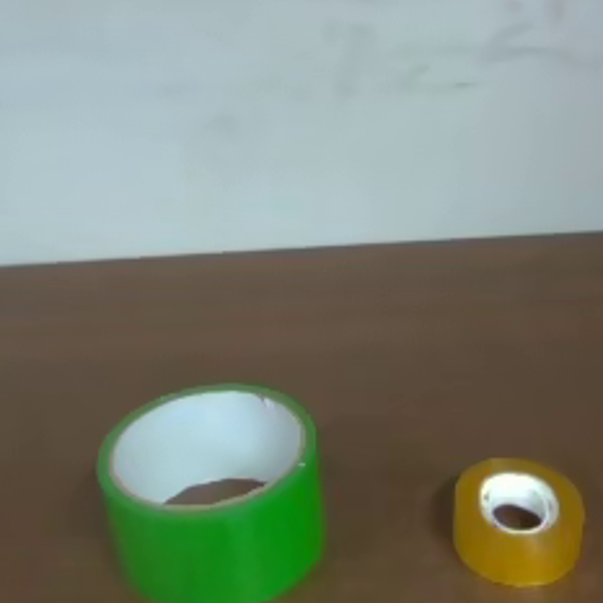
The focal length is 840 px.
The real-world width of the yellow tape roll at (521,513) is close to 2.0 in.
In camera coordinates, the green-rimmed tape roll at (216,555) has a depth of 12.4 in.
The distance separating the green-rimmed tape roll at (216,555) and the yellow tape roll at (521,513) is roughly 5.3 in.
